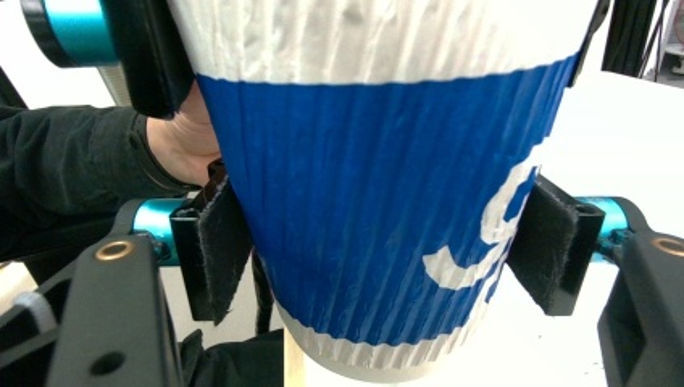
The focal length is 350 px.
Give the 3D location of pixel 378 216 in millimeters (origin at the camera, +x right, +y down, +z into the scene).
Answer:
(6, 4, 62)

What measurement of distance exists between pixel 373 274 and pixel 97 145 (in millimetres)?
250

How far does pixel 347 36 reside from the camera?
4.6cm

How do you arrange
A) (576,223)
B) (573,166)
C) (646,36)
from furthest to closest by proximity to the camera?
(646,36) → (573,166) → (576,223)

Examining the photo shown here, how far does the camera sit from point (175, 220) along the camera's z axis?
7.2cm

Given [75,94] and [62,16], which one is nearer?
[62,16]

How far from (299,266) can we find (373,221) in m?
0.021

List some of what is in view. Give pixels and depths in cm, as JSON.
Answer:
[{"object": "cup", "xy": [363, 162], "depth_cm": 6.3}]

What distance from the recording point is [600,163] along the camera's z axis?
35.3 centimetres

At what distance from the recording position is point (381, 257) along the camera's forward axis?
0.222 ft

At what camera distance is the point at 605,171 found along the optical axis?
1.119 ft

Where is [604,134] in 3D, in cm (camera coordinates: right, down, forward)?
(30.4, -6.8, 40.3)

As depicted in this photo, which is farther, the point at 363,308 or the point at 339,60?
the point at 363,308

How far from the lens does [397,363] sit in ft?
0.284

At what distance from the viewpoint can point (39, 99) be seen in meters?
1.873

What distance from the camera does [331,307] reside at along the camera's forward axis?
0.254 ft

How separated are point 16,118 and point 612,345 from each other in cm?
38.3

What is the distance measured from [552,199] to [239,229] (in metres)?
0.075
